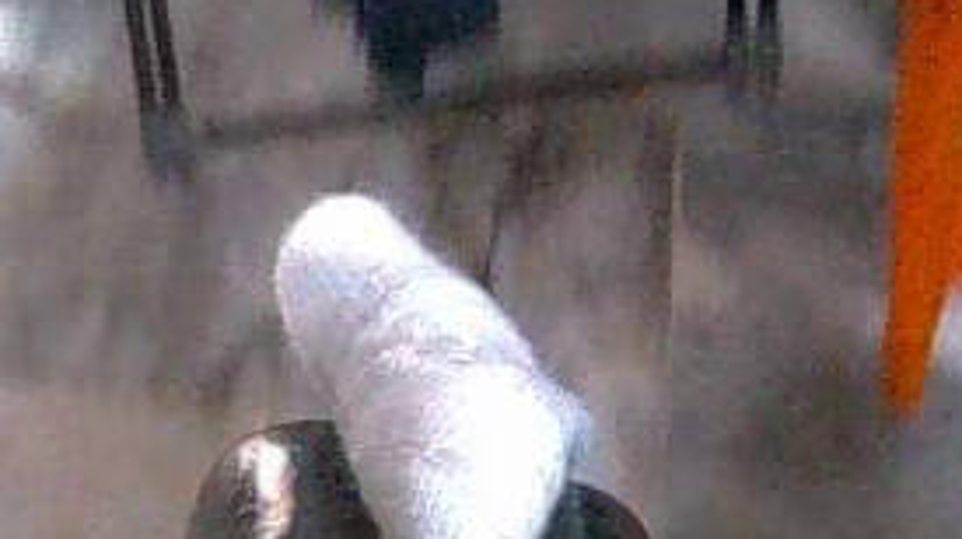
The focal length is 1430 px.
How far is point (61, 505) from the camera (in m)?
1.023
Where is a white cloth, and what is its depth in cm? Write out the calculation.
Pixel: (418, 404)
Endpoints: (365, 498), (580, 414)
Apparent span = √((580 - 365)² + (498 - 414)²) = 231 px
True span ≈ 1.2 cm
Depth = focal length · true span / apparent span = 1430 · 1.2 / 231 = 7.4 cm
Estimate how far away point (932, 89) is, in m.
0.820
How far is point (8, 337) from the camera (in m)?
1.151
